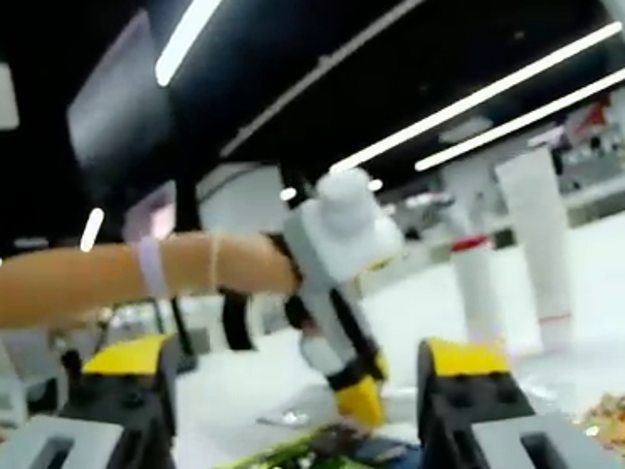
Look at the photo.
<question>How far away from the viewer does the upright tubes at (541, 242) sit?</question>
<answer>10.7 inches</answer>
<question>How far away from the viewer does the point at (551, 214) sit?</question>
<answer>10.3 inches</answer>
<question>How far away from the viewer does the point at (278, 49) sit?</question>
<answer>118.9 inches</answer>
